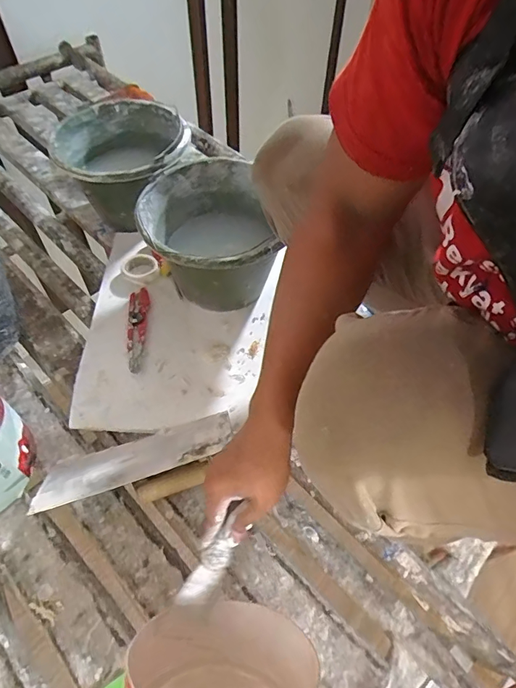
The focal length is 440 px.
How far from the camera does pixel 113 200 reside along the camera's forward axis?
2.648 feet

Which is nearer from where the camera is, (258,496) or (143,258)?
(258,496)

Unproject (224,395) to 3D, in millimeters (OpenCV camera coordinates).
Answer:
(-52, 79, 671)

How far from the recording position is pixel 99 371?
0.68 meters

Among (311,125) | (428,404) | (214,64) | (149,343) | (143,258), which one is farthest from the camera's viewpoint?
(214,64)

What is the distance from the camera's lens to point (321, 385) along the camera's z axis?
0.28 meters

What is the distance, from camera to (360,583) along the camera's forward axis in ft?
1.77

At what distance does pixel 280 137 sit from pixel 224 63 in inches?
67.97

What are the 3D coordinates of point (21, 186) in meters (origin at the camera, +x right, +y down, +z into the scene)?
(-0.504, -0.336, 0.928)

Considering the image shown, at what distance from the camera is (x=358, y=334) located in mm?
283

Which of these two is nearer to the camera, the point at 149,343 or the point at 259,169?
the point at 259,169

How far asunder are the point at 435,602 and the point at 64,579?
45.7cm

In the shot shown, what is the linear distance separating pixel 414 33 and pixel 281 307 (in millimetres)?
241

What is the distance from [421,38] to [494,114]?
76mm

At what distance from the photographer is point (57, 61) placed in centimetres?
124.8

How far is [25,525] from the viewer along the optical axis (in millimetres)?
572

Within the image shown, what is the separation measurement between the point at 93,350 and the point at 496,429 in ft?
1.99

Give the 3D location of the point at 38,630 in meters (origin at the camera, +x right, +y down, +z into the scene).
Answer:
(-0.256, 0.334, 0.507)

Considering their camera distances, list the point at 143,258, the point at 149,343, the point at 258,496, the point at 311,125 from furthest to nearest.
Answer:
the point at 143,258
the point at 149,343
the point at 311,125
the point at 258,496

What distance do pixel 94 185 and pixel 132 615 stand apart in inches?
25.69

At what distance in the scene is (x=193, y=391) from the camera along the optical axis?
670 millimetres

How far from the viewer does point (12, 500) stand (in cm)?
58.4

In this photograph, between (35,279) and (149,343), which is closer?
(149,343)
